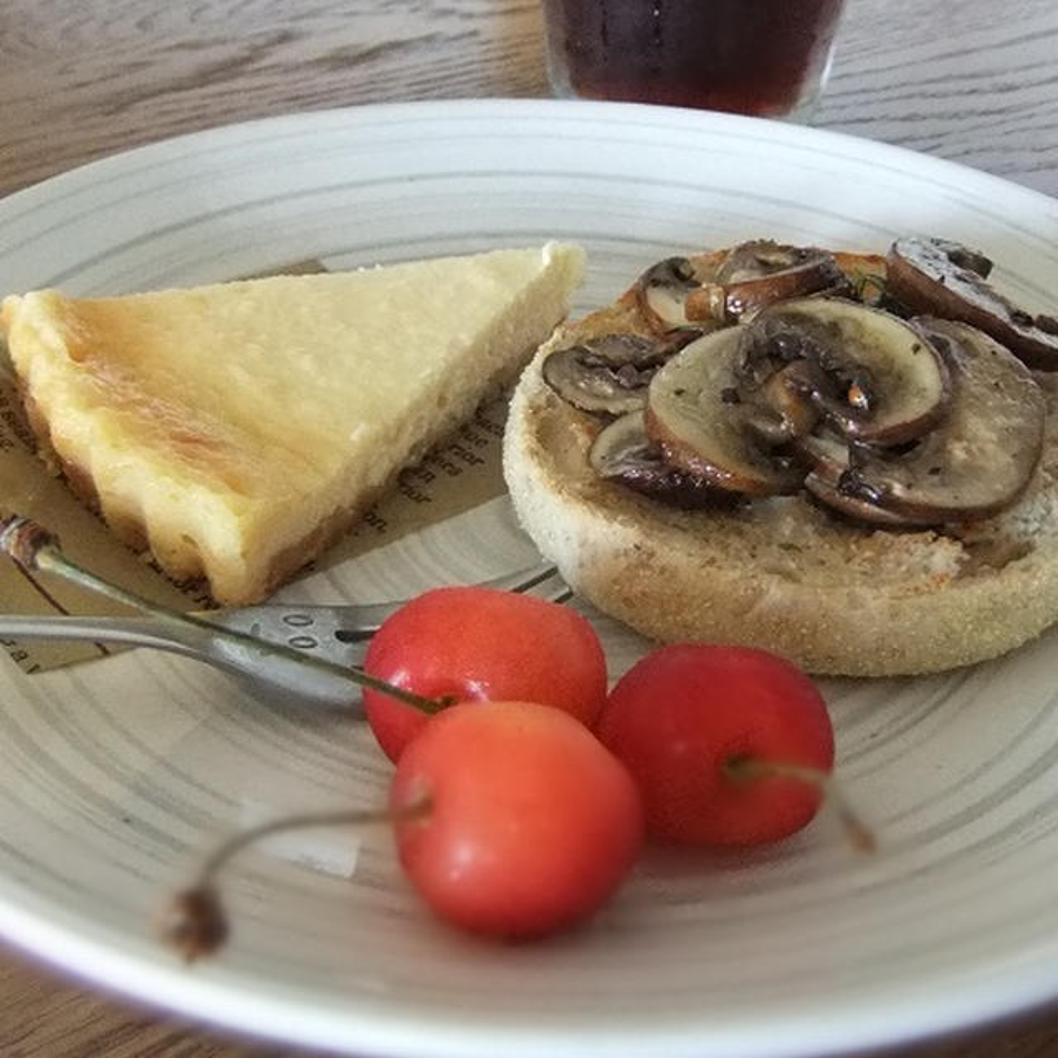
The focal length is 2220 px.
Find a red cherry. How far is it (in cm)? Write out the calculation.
Location: (513, 819)
Edge pixels: (397, 766), (629, 868)
Span in pixels = √((629 − 397)² + (868 − 766)²) = 253 px
Physical span ≈ 2.5 cm
Depth = focal length × physical span ÷ span in pixels = 2220 × 2.5 ÷ 253 = 21.9 cm
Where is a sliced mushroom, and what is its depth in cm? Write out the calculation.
Location: (951, 448)
Edge pixels: (847, 511), (1035, 384)
Span in pixels = √((1035 − 847)² + (511 − 384)²) = 227 px
Physical span ≈ 2.8 cm
Depth = focal length × physical span ÷ span in pixels = 2220 × 2.8 ÷ 227 = 27.4 cm
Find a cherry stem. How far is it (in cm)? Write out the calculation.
Location: (202, 895)
Edge pixels: (162, 931), (427, 795)
Span in pixels = √((427 − 162)² + (931 − 795)²) = 298 px
Physical span ≈ 2.6 cm
Depth = focal length × physical span ÷ span in pixels = 2220 × 2.6 ÷ 298 = 19.4 cm
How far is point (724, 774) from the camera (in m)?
0.232
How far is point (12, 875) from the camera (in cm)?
22.4
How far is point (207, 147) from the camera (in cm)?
37.2
